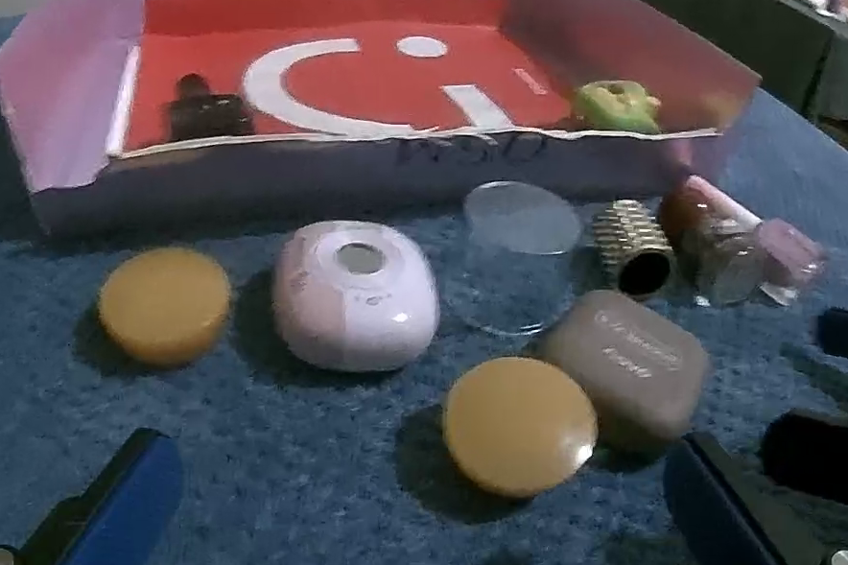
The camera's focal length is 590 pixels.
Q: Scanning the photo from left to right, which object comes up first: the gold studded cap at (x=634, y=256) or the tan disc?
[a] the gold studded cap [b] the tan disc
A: [b]
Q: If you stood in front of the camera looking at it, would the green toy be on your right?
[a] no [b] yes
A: [a]
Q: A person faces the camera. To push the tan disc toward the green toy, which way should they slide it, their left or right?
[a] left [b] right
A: [a]
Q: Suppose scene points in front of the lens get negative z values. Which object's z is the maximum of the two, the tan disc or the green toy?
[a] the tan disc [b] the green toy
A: [a]
